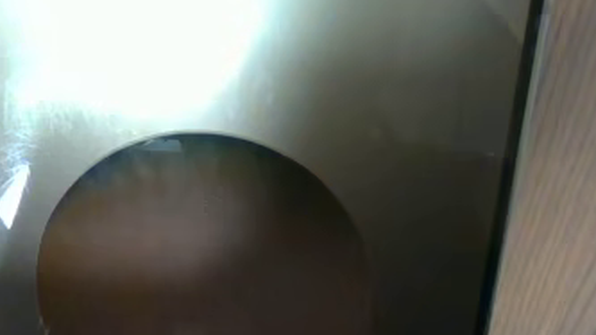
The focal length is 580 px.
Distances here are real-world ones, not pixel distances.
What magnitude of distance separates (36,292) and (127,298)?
0.042ft

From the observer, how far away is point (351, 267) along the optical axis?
0.081m

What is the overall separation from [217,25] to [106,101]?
0.66 inches

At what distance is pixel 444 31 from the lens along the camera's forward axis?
75 millimetres

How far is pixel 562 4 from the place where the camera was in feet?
0.808

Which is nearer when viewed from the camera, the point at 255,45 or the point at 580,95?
the point at 255,45

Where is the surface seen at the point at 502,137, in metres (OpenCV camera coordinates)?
(0.026, -0.004, 0.079)

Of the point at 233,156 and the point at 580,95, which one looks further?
the point at 580,95

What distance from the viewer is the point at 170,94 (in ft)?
0.239

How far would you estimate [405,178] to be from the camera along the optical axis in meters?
0.079

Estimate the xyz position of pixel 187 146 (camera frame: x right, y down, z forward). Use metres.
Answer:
(-0.014, -0.003, 0.075)

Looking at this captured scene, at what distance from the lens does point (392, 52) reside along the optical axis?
0.075 m

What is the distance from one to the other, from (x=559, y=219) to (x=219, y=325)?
25.9cm

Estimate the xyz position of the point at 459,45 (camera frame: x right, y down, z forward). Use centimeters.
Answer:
(1.9, -1.5, 7.6)

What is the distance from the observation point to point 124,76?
7.2cm

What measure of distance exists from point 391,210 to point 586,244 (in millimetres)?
274

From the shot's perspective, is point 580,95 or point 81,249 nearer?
point 81,249

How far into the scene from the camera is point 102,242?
0.076 meters

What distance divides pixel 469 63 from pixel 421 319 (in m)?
0.035

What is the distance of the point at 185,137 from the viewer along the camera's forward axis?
7.4 cm
